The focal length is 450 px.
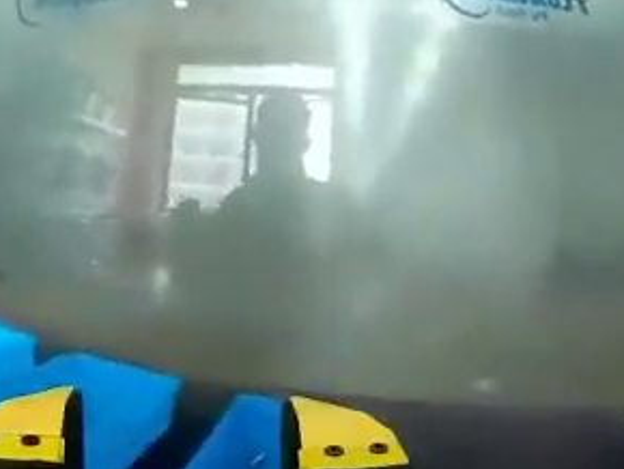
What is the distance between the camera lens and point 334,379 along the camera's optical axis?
560 millimetres

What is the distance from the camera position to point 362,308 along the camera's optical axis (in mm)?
552

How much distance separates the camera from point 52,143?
1.883ft

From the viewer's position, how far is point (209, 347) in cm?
57.2

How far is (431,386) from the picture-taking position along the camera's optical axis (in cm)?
55.1

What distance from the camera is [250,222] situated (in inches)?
21.92

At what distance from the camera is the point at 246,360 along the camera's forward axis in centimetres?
56.9

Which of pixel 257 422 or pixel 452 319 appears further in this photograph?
pixel 452 319

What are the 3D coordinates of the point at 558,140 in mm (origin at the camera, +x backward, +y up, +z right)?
(-519, 105, 325)

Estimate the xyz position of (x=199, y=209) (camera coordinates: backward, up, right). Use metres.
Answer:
(-0.562, 0.031, -0.142)

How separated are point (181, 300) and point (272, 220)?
158mm

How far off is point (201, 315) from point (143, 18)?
1.367 feet

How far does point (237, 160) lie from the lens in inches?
21.78

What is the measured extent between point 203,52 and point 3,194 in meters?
0.387

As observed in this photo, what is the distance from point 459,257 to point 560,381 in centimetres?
24.2

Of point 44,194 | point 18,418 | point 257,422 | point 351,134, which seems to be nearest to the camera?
point 18,418

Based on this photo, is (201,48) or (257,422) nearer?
(257,422)

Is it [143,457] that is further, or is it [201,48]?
[201,48]

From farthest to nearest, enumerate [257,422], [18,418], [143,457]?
[257,422] → [143,457] → [18,418]

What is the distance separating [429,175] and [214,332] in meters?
0.331

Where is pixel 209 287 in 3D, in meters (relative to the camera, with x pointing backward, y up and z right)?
(-0.568, -0.068, -0.128)

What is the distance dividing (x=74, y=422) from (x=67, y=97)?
2.020ft

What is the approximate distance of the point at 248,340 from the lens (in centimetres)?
56.7
